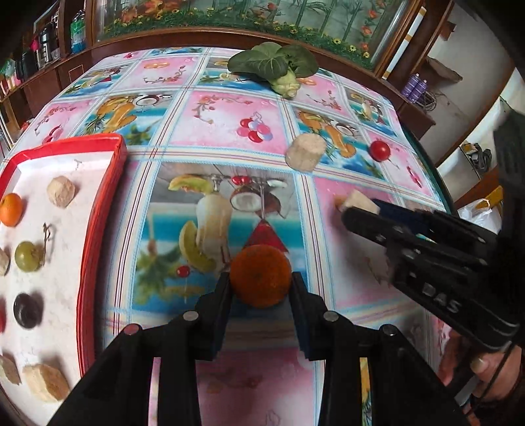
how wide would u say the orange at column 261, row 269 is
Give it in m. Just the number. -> 0.032
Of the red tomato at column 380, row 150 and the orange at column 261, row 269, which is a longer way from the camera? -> red tomato
